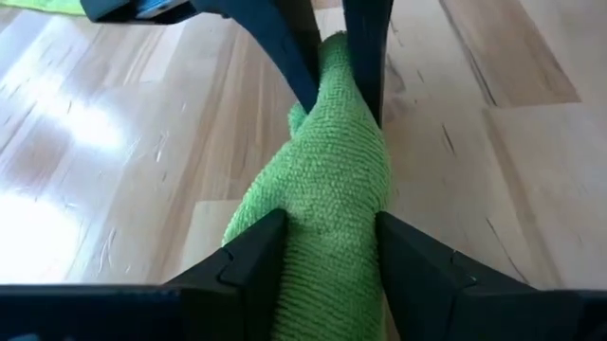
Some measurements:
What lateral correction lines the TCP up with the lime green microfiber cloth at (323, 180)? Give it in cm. Left 0.4 cm
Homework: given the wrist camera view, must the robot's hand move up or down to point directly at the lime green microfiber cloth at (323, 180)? Up
